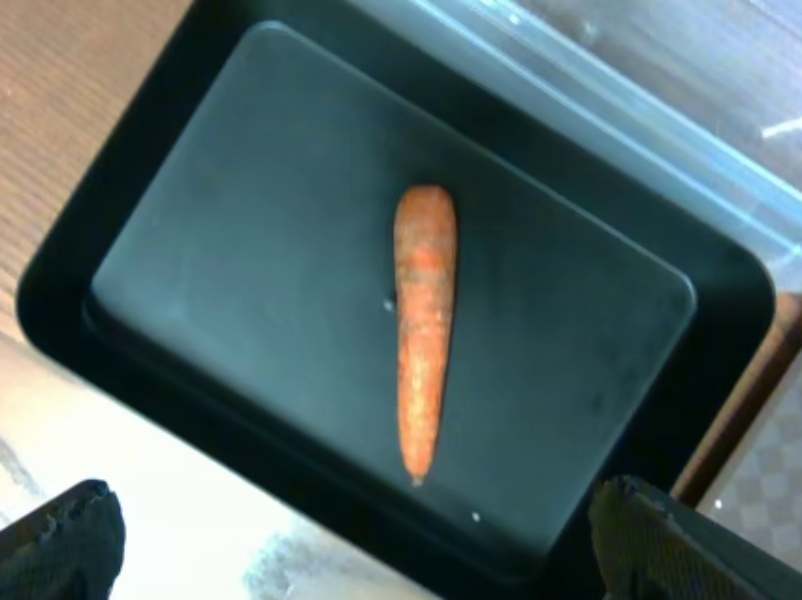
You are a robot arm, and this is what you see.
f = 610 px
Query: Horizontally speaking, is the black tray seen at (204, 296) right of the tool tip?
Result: no
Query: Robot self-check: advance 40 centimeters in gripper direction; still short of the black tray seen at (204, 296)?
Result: no
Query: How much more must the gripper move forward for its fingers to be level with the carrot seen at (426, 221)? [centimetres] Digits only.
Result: 17.5
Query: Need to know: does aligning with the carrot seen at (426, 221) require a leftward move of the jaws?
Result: no
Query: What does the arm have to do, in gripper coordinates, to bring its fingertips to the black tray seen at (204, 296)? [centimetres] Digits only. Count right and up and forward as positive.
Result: (-6.8, -5.3, 18.2)
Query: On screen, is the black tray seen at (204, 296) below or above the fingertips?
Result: above
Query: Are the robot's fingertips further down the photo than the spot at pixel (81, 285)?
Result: yes
